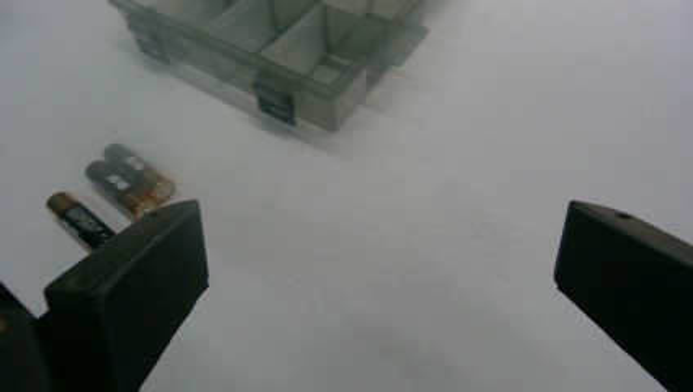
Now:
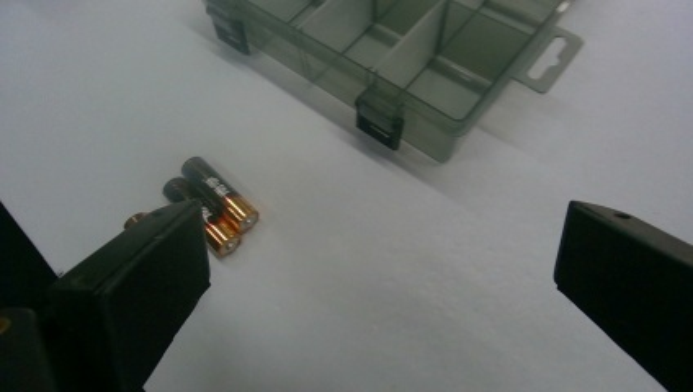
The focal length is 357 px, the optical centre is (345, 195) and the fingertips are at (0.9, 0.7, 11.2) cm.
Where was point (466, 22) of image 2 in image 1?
[351, 27]
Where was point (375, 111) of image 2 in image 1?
[268, 91]
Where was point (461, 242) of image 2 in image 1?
[350, 191]
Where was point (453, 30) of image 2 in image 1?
[339, 34]
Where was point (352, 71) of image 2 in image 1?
[247, 60]
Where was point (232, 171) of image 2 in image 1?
[151, 155]
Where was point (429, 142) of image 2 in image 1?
[319, 116]
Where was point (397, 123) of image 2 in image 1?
[287, 98]
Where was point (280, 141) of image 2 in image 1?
[195, 128]
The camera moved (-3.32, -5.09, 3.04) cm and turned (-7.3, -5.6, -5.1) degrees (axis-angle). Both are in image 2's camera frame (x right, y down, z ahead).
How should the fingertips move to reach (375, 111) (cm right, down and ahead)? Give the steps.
Same point in image 1: (268, 91)
Lens distortion: small
Without the rotation = (268, 91) rotated by (7.3, 5.6, 5.1) degrees = (313, 36)
Disparity in y = 36 - 111 = -75 px
Pixels from centre = 36 - 195 = -159 px
Depth = (focal length × move down - pixels from centre × move ahead) / disparity = (357 × (-5.09) - (-159) × 3.04) / (-75) = (-1817.13 - (-483.36)) / (-75) = -1333.77 / (-75) = 17.8 cm
Right of the camera = (x - centre x) × depth / focal length = (375 - 345) × 17.8 / 357 = 1.5 cm
Down from the camera = (y - centre y) × depth / focal length = (111 - 195) × 17.8 / 357 = -4.2 cm
From the fingertips = (right, down, depth) - fingertips = (1.5, -4.2, 17.8) - (0.9, 0.7, 11.2) = (0.6, -4.9, 6.6) cm
Between the fingers? no
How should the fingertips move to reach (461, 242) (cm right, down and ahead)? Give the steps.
Same point in image 1: (350, 191)
Lens distortion: small
Without the rotation = (350, 191) rotated by (7.3, 5.6, 5.1) degrees = (388, 147)
Disparity in y = 147 - 242 = -95 px
Pixels from centre = 147 - 195 = -48 px
Depth = (focal length × move down - pixels from centre × move ahead) / disparity = (357 × (-5.09) - (-48) × 3.04) / (-95) = (-1817.13 - (-145.92)) / (-95) = -1671.21 / (-95) = 17.6 cm
Right of the camera = (x - centre x) × depth / focal length = (461 - 345) × 17.6 / 357 = 5.7 cm
Down from the camera = (y - centre y) × depth / focal length = (242 - 195) × 17.6 / 357 = 2.3 cm
From the fingertips = (right, down, depth) - fingertips = (5.7, 2.3, 17.6) - (0.9, 0.7, 11.2) = (4.8, 1.6, 6.4) cm
Between the fingers? no
